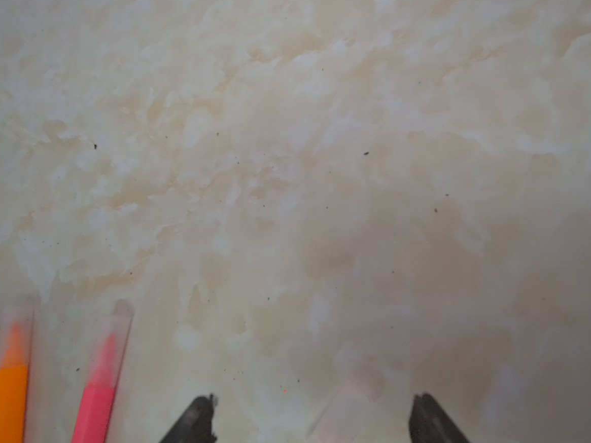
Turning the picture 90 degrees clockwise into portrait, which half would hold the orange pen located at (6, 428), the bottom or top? top
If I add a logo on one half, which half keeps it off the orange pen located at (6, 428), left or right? right
